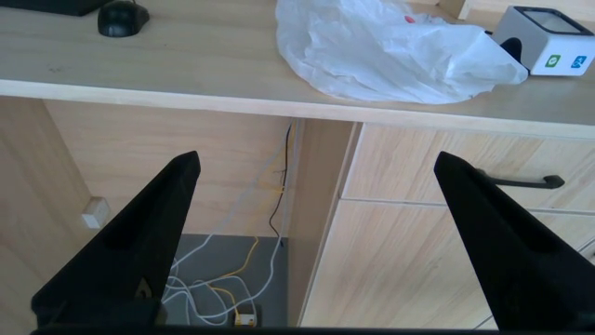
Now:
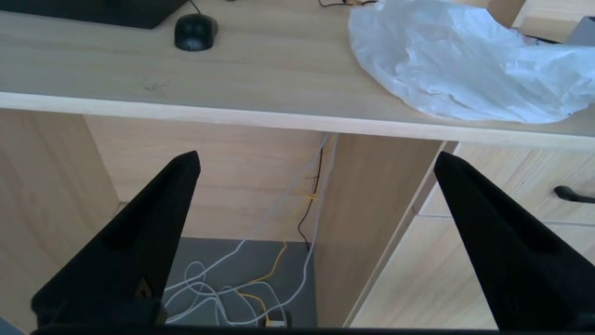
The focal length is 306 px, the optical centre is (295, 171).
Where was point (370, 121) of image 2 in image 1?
[265, 101]
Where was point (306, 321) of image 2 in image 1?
[275, 314]
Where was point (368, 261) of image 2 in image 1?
[313, 250]
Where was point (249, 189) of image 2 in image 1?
[219, 183]
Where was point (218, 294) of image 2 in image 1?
[188, 288]
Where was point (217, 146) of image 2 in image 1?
[182, 140]
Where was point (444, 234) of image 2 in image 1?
[372, 219]
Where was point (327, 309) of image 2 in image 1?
[292, 302]
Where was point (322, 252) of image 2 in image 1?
[292, 246]
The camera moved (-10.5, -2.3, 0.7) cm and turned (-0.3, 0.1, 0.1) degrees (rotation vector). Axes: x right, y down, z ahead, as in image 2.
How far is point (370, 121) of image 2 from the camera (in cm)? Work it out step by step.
Same point in image 1: (265, 101)
Lens distortion: small
Corrected for the turn = (265, 101) rotated by (0.3, -0.1, -0.1) degrees = (264, 99)
Disparity in x = 264 − 370 = -106 px
Pixels from centre = 264 − 295 = -31 px
Depth = (focal length × move right − pixels from centre × move ahead) / disparity = (306 × (-10.5) − (-31) × 0.7) / (-106) = (-3213 − (-21.7)) / (-106) = -3191.3 / (-106) = 30.1 cm
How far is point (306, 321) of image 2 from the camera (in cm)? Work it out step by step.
Same point in image 1: (275, 314)
Lens distortion: small
Corrected for the turn = (275, 314) rotated by (0.3, -0.1, -0.1) degrees = (275, 312)
Disparity in x = 275 − 306 = -31 px
Pixels from centre = 275 − 295 = -20 px
Depth = (focal length × move right − pixels from centre × move ahead) / disparity = (306 × (-10.5) − (-20) × 0.7) / (-31) = (-3213 − (-14)) / (-31) = -3199 / (-31) = 103.2 cm
